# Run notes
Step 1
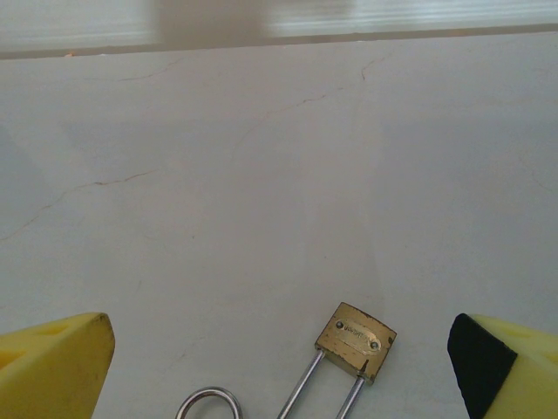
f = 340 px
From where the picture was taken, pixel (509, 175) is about 226 millimeters away.
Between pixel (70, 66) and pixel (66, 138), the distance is 166 millimeters.
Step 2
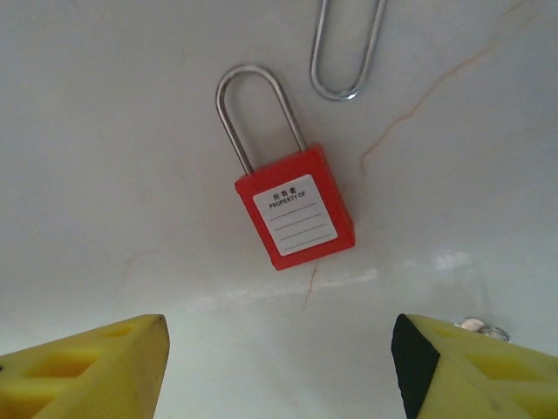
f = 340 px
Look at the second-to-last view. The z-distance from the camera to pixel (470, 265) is 186 millimeters.
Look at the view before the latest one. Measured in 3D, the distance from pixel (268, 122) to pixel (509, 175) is 184 millimeters.
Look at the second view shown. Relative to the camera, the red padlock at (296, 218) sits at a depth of 149 millimeters.
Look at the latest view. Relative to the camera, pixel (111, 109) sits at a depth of 164 millimeters.
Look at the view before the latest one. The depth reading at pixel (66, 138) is 315 millimeters.
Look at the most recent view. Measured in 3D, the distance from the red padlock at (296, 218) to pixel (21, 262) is 178 millimeters.
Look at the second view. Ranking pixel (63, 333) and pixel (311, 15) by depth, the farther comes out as pixel (63, 333).
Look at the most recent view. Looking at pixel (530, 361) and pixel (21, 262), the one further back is pixel (21, 262).
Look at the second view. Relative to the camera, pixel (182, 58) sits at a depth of 150 millimeters.
